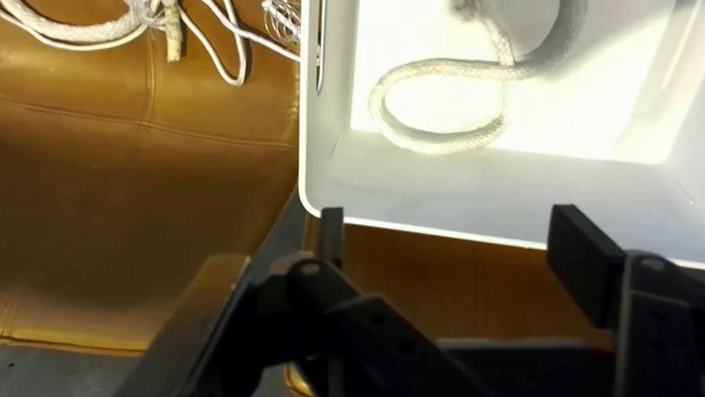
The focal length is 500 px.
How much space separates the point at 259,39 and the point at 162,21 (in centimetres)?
10.9

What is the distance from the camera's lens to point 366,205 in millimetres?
445

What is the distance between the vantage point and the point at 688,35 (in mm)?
440

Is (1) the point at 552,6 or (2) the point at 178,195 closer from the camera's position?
(1) the point at 552,6

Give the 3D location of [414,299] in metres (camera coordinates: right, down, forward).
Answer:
(0.059, 0.097, 0.479)

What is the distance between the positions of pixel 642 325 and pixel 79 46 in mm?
632

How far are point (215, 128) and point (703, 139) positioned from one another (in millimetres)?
502

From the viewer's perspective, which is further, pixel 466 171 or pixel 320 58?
pixel 466 171

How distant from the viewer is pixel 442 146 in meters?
0.525

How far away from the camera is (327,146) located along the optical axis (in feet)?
1.554

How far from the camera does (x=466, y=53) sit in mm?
485

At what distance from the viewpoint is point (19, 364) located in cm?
51.2

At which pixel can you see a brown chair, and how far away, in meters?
(52, 174), 0.534 meters

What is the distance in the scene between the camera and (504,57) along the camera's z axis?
479mm

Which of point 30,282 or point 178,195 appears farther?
point 178,195

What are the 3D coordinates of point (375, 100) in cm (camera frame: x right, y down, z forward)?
(2.5, -10.3, 52.1)

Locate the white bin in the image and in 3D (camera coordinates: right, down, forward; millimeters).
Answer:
(507, 195), at (148, -3, 473)

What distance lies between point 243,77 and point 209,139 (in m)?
0.088

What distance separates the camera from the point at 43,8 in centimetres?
55.2
